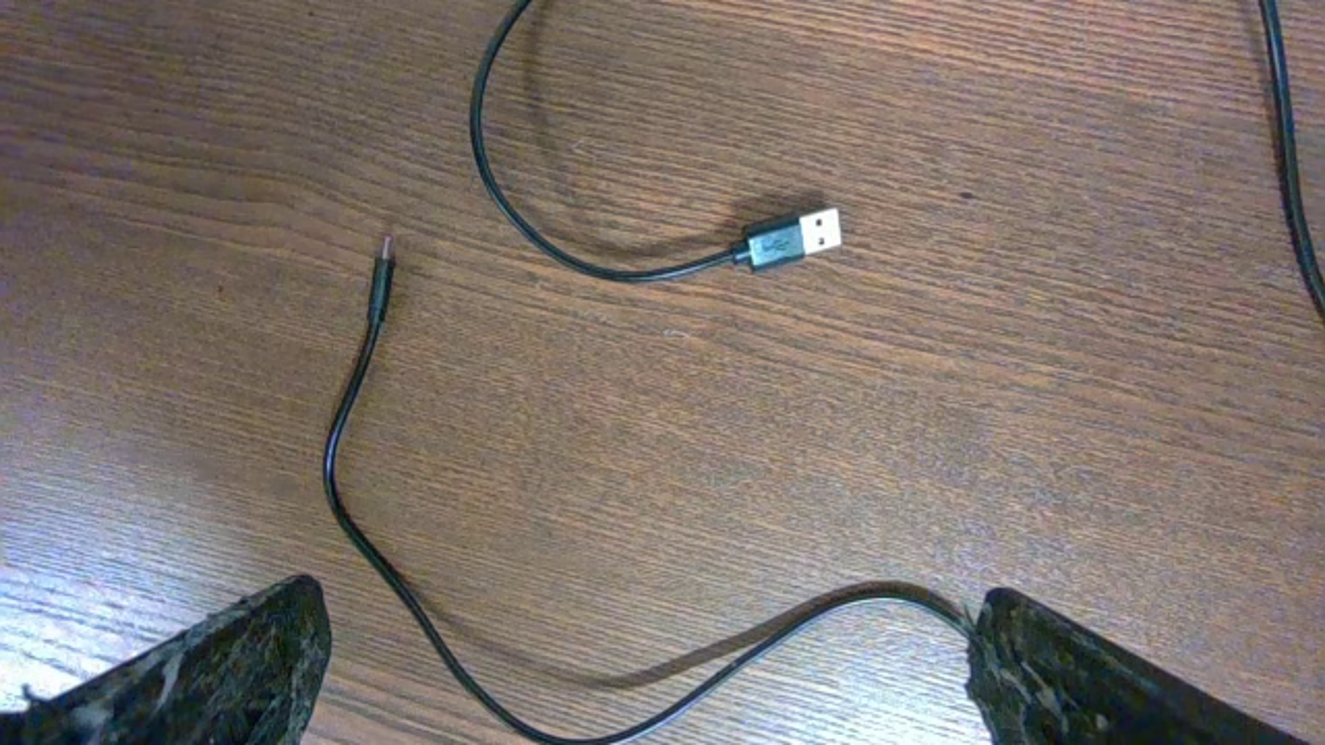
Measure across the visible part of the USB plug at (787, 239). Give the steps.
True span ≈ 3.3 cm
Endpoints: (734, 253), (838, 227)
Apparent span = √((838 − 734)² + (253 − 227)²) = 107 px
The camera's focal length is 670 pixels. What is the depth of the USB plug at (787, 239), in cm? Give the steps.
Depth = focal length × true span / apparent span = 670 × 3.3 / 107 = 20.7 cm
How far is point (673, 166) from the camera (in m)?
0.218
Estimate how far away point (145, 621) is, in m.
0.231
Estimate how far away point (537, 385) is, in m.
0.221
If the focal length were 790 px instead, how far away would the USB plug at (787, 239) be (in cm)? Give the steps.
Depth = focal length × true span / apparent span = 790 × 3.3 / 107 = 24.4 cm
